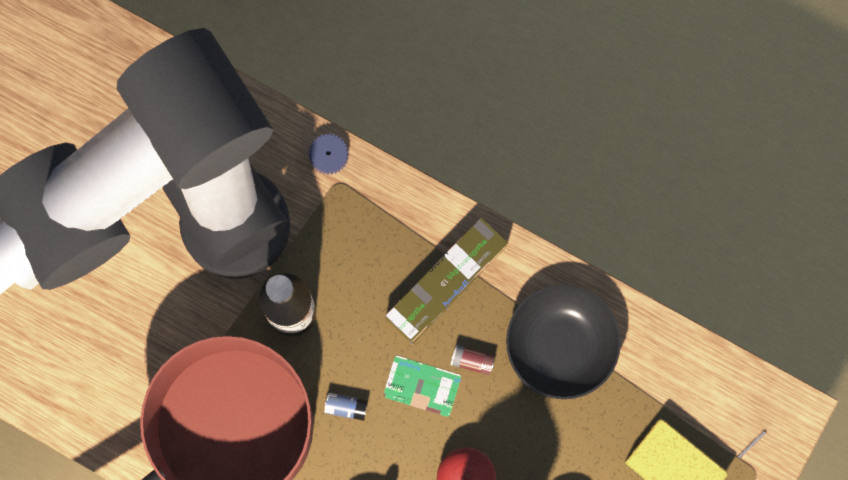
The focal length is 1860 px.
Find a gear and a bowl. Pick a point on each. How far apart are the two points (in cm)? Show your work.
Gear: at (332, 159), depth ~ 233.5 cm
Bowl: at (563, 342), depth ~ 231.2 cm
Difference in the image plane ~ 36.7 cm
Depth difference = 233.5 - 231.2 = 2.3 cm
Total distance = sqrt(difference in the image plane**2 + depth difference**2) = sqrt(36.7**2 + 2.3**2) = 36.8 cm
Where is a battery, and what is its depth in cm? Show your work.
Position in the image: (346, 406)
Edges: (325, 402), (366, 410)
Apparent span = sqrt((366 - 325)**2 + (410 - 402)**2) = 42 px
True span ~ 5.1 cm
Depth = focal length * true span / apparent span = 1860 * 5.1 / 42 = 225.9 cm
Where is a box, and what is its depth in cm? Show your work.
Position in the image: (446, 280)
Edges: (398, 330), (495, 230)
Apparent span = sqrt((495 - 398)**2 + (330 - 230)**2) = 139 px
True span ~ 17.2 cm
Depth = focal length * true span / apparent span = 1860 * 17.2 / 139 = 230.2 cm
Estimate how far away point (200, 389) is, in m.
2.30
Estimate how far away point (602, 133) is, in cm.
311.6
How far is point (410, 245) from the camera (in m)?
2.33
